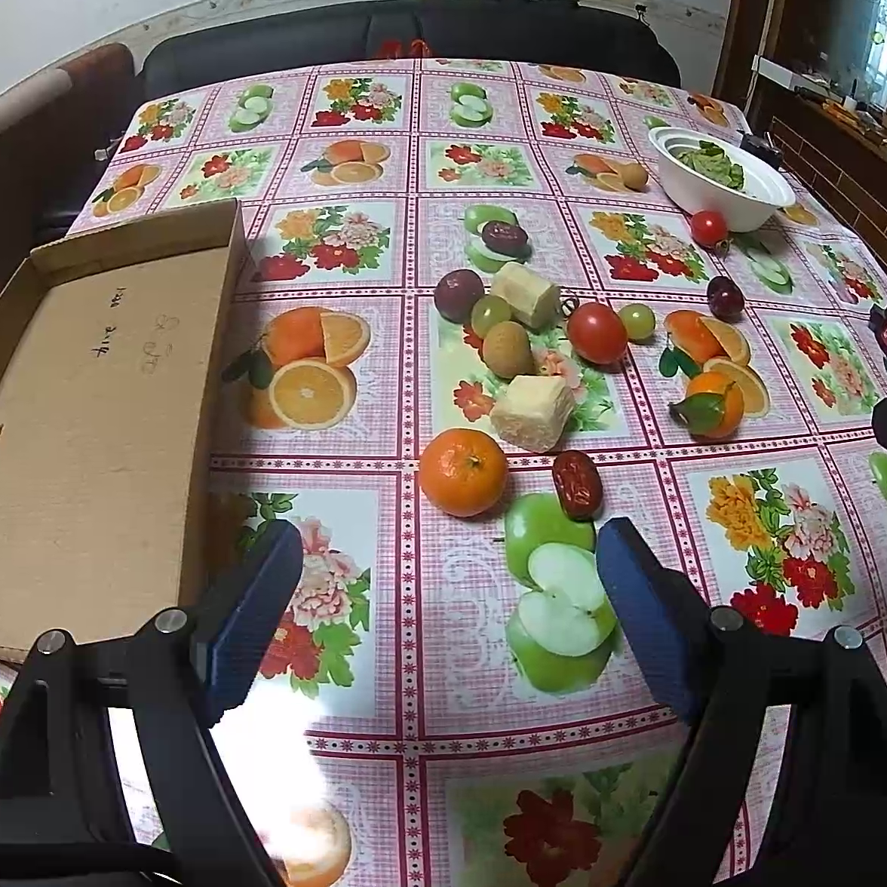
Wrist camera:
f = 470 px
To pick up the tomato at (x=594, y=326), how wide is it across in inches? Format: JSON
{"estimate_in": 1.4}
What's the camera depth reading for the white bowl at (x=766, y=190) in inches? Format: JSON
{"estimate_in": 13.3}
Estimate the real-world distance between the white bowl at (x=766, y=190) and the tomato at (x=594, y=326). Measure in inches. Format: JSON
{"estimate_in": 12.0}
